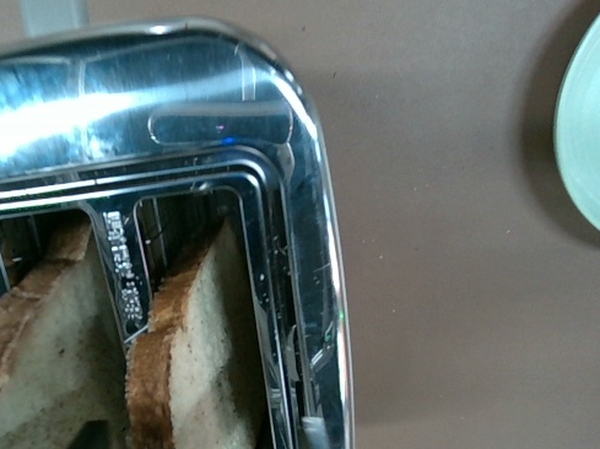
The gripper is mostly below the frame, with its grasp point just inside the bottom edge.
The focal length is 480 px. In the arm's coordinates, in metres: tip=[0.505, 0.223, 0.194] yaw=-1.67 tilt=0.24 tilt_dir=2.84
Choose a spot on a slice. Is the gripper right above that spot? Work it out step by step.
Slice: at (195, 390)
Going straight down, the gripper lands at: (205, 440)
Error right in the image ≈ -0.003 m
Error up in the image ≈ 0.020 m
Image right, in the arm's axes = (cos(yaw), sin(yaw)) = (cos(-1.67), sin(-1.67)) = (-0.099, -0.995)
Image up, in the arm's axes = (-sin(yaw), cos(yaw)) = (0.995, -0.099)
Move = error right · image right + error up · image up = -0.003 · (-0.099, -0.995) + 0.020 · (0.995, -0.099) = (0.020, 0.001) m
New position = tip + move = (0.505, 0.223) + (0.020, 0.001) = (0.525, 0.224) m
Length of the move = √(0.020² + 0.001²) = 0.02002 m
Lined up (within 0.02 m)? 0.02002 ≥ 0.02, so no
